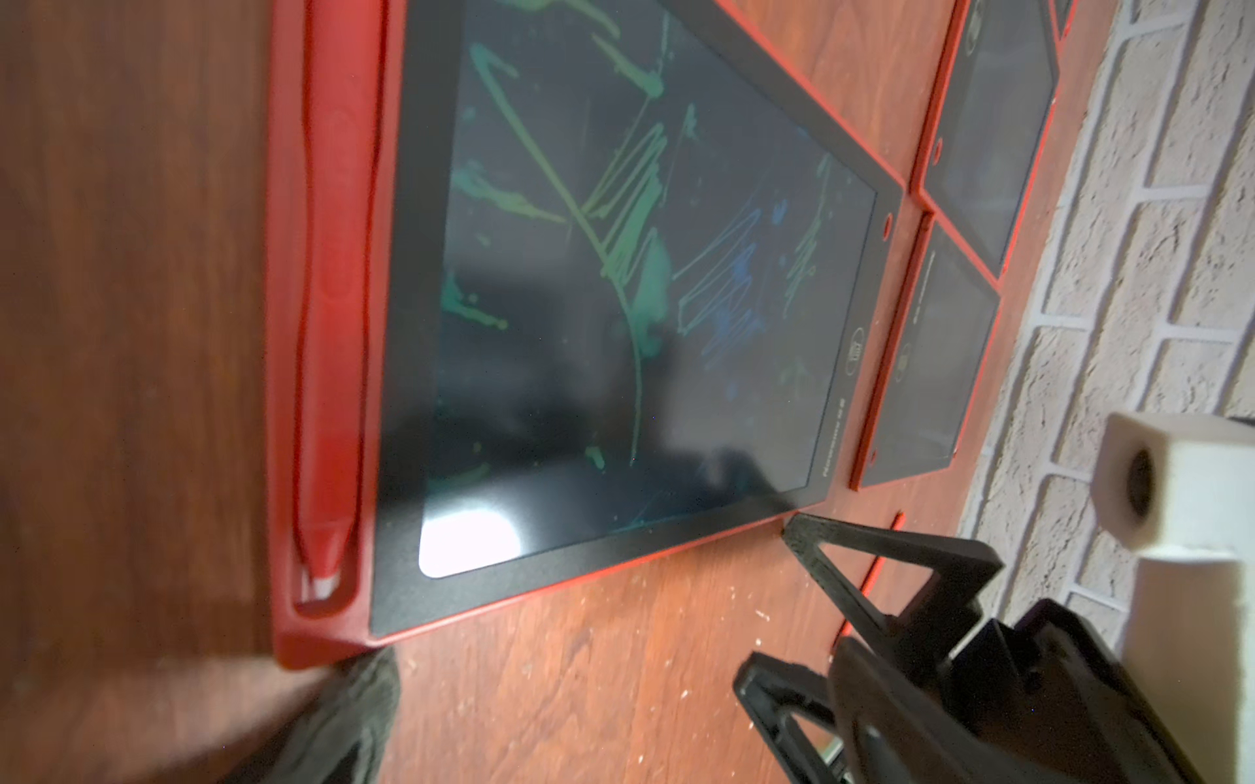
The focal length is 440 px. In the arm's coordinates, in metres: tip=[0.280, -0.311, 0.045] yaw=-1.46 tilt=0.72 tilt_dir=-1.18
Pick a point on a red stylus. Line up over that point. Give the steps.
Red stylus: at (328, 341)
Going straight down, the gripper lands at: (558, 591)
Gap right in the image ≈ -0.040 m
Gap up in the image ≈ 0.065 m
Image right, in the arm's axes = (cos(yaw), sin(yaw)) = (cos(-1.46), sin(-1.46)) = (0.111, -0.994)
Image up, in the arm's axes = (-sin(yaw), cos(yaw)) = (0.994, 0.111)
Move = gap right × image right + gap up × image up = -0.040 × (0.111, -0.994) + 0.065 × (0.994, 0.111) = (0.060, 0.047) m
Target = tip + move = (0.280, -0.311) + (0.060, 0.047) = (0.340, -0.264) m
Length of the move = √(0.060² + 0.047²) = 0.076 m
Already lined up (within 0.02 m)? 0.076 ≥ 0.02, so no
